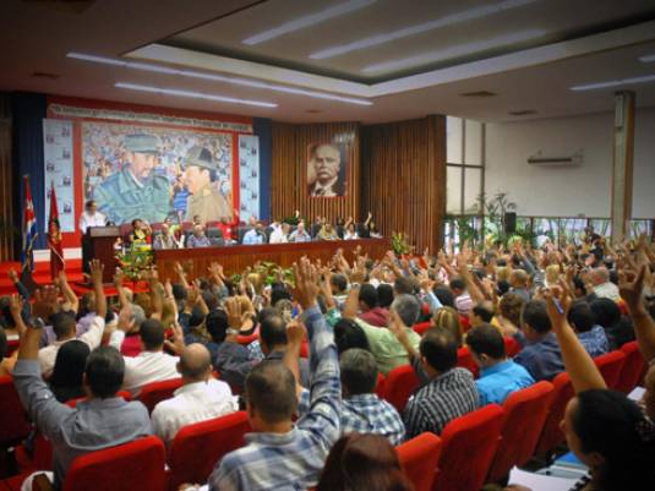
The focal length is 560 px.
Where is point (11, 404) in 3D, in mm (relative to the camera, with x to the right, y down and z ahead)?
(-1829, 921, 3230)

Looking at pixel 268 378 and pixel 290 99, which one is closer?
pixel 268 378

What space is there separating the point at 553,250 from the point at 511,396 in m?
5.73

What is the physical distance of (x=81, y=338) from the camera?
3304 mm

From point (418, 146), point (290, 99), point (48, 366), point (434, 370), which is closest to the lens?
point (434, 370)

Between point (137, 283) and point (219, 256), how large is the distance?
1.57 metres

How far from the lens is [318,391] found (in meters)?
1.93

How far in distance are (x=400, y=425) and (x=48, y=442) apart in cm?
191

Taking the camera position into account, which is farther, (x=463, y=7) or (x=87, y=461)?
(x=463, y=7)

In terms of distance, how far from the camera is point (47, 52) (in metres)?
7.67

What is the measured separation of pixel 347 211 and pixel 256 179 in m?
2.61

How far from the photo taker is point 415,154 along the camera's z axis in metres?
14.6

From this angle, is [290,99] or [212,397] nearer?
[212,397]

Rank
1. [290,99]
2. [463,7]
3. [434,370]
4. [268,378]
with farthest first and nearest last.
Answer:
1. [290,99]
2. [463,7]
3. [434,370]
4. [268,378]

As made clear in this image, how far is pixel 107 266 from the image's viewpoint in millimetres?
8926

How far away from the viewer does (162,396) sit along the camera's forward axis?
122 inches

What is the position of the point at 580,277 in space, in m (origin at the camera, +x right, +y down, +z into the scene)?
(2.64, 0.33, 5.83)

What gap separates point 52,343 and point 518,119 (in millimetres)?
13593

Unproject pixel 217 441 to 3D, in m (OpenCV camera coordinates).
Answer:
(-0.49, 0.86, 2.46)

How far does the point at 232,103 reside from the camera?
11900mm

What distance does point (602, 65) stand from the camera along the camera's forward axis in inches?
349

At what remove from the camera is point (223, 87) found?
1027 centimetres

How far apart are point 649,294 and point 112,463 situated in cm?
352
